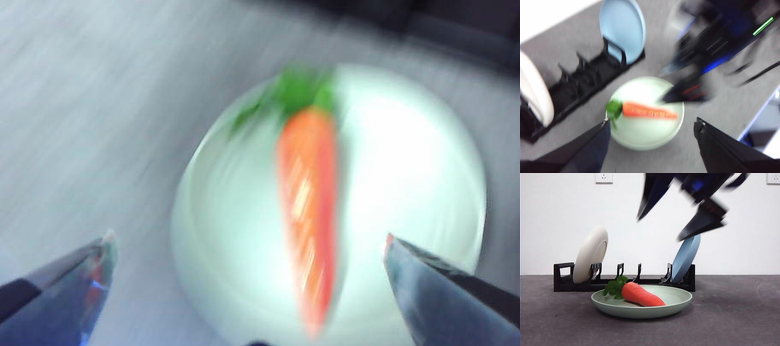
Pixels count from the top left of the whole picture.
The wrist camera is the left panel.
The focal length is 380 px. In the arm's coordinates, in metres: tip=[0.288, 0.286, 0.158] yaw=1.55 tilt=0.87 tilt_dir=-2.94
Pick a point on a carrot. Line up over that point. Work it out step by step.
Carrot: pixel (308, 197)
Where the gripper would land: (305, 301)
Error right in the image ≈ 0.011 m
Error up in the image ≈ 0.056 m
Image right, in the arm's axes = (cos(yaw), sin(yaw)) = (cos(1.55), sin(1.55)) = (0.021, 1.000)
Image up, in the arm's axes = (-sin(yaw), cos(yaw)) = (-1.000, 0.021)
Move = error right × image right + error up × image up = 0.011 × (0.021, 1.000) + 0.056 × (-1.000, 0.021) = (-0.056, 0.012) m
Goal = tip + move = (0.288, 0.286) + (-0.056, 0.012) = (0.232, 0.298) m
Length of the move = √((-0.056)² + 0.012²) = 0.057 m
Already lined up (within 0.02 m)? 0.057 ≥ 0.02, so no
